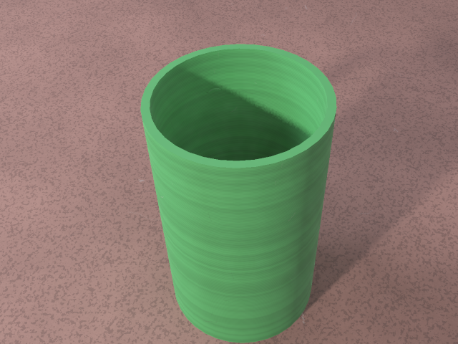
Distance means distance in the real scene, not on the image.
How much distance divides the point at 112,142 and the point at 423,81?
0.675 feet

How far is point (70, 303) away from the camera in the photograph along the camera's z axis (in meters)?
0.256

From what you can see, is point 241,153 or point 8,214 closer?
point 241,153

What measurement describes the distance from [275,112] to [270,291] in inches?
2.78

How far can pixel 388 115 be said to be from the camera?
1.122ft

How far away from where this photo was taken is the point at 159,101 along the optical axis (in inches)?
7.76

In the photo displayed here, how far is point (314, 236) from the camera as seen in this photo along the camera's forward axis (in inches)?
8.35

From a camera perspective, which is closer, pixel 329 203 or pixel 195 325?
pixel 195 325

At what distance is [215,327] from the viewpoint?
234mm

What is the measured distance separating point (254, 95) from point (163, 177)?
2.33 inches

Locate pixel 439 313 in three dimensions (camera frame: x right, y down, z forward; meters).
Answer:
(0.094, 0.063, 0.247)

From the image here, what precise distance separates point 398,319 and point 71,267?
0.512ft

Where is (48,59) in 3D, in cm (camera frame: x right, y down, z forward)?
(-13.0, -8.1, 39.6)

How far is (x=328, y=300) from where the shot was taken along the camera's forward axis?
0.253 m

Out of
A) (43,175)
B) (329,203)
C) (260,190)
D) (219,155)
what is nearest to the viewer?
(260,190)

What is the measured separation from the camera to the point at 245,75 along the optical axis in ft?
0.701

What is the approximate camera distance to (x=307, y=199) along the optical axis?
0.610ft
